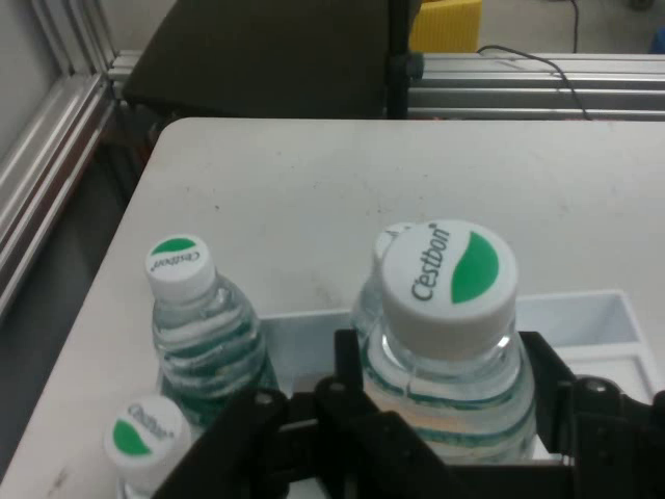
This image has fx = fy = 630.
Q: In this image, is the spot at pixel (394, 175) over 0.3m away from the camera? (Y/N)
A: Y
Q: Distance between the spot at pixel (348, 210) and the white-and-green cap near (449, 279) please
Use m.
A: 0.440m
Q: Estimate how far from the lens the spot at pixel (507, 386) is. Use m.
A: 0.152m
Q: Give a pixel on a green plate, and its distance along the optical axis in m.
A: Not visible
